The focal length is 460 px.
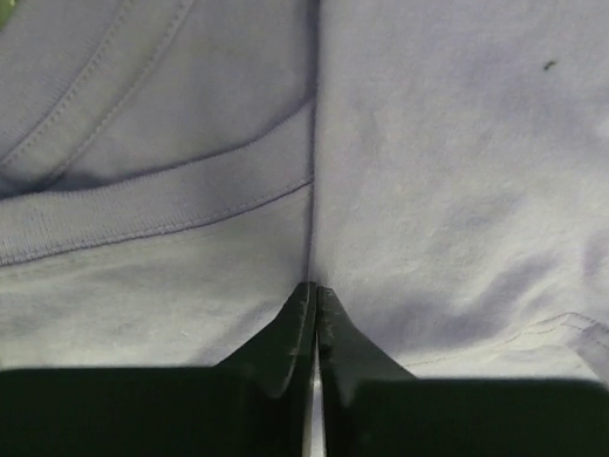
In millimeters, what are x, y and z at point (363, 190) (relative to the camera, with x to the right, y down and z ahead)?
(17, -11, 130)

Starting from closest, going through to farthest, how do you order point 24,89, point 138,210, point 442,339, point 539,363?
point 24,89 < point 138,210 < point 442,339 < point 539,363

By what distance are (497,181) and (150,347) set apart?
0.122m

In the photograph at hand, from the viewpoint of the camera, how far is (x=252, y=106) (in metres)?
0.113

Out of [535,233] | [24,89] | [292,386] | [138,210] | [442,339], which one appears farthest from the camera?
[442,339]

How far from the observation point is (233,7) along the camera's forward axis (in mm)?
100

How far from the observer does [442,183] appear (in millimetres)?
132

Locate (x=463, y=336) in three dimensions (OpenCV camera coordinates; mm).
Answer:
(61, 41, 171)

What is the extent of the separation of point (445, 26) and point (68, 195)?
0.323ft

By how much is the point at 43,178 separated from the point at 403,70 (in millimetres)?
90

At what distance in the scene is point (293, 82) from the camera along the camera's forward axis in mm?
112

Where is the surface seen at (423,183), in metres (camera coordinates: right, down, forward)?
(0.035, -0.013, 0.132)

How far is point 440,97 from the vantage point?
116 mm

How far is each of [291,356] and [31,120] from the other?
0.078 metres

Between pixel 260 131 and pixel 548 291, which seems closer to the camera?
pixel 260 131

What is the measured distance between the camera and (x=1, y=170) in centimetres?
10.8

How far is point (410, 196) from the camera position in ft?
0.439

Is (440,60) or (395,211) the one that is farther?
(395,211)

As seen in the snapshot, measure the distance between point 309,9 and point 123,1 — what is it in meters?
0.039

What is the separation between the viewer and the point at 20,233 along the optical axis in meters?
0.113

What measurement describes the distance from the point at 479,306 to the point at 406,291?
0.103ft

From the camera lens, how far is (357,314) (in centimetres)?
16.1

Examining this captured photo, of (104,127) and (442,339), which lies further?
(442,339)
